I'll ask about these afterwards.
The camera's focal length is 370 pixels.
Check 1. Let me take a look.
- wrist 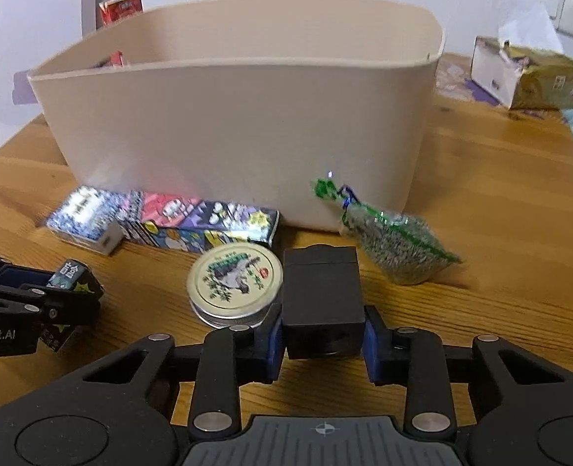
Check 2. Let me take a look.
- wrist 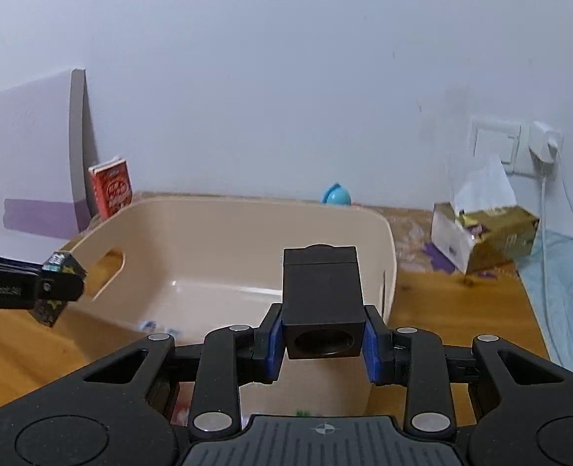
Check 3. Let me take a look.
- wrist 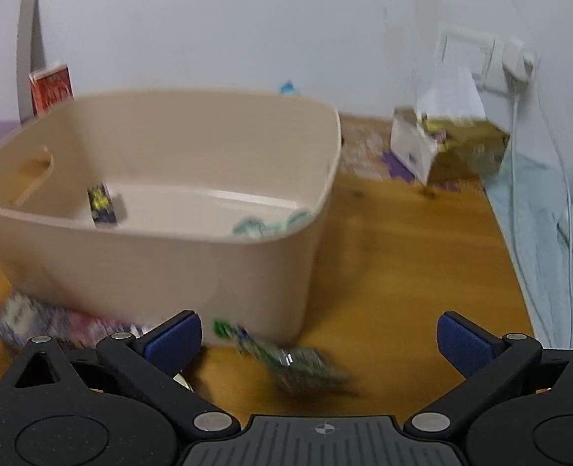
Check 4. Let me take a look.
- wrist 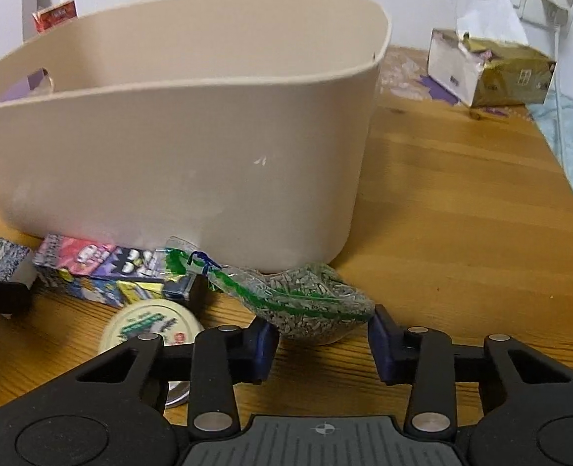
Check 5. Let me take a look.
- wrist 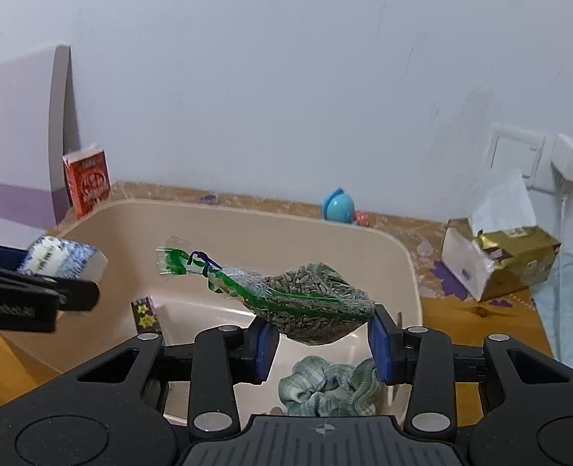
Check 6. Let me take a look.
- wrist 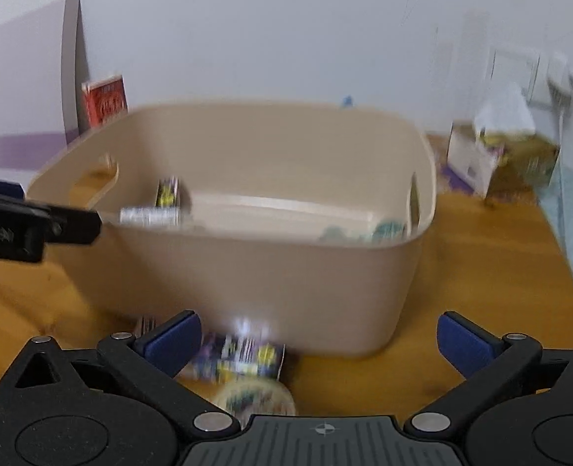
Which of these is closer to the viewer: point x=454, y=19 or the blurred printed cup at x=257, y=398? The blurred printed cup at x=257, y=398 sits closer.
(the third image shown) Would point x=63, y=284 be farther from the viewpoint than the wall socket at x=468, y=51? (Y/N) N
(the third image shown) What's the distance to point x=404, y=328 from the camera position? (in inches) 10.7in or so.
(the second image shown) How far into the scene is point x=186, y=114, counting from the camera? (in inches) The camera is 26.6in from point x=186, y=114.
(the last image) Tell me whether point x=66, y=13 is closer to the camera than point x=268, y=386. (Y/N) N
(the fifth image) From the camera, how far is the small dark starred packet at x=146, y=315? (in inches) The depth is 13.5in.
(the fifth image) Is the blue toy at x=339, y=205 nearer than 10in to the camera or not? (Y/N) N
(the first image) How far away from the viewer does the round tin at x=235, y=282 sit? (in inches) It's roughly 7.6in from the lens.
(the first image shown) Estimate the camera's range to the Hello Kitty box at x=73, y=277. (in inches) Somewhere near 7.3in.
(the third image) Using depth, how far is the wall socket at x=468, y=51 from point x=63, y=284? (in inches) Just about 23.3in.
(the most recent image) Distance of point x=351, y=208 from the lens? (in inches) Roughly 15.0in from the viewpoint.
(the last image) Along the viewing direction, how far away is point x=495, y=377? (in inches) Roughly 2.6in.
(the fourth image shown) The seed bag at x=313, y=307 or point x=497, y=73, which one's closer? The seed bag at x=313, y=307 is closer.
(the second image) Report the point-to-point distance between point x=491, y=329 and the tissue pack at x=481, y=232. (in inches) 5.2in or so.
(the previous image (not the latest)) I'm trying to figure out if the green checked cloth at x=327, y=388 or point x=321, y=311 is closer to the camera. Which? Point x=321, y=311 is nearer.
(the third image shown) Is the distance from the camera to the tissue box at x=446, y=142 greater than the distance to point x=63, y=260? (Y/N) Y
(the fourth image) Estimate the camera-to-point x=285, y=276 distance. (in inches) Roughly 5.5in from the viewpoint.
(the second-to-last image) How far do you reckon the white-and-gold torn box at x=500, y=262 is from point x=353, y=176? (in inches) About 10.9in.
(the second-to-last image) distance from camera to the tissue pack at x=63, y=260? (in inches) Somewhere near 8.4in.
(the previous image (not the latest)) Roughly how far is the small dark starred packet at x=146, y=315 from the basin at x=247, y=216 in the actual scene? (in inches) 5.6in
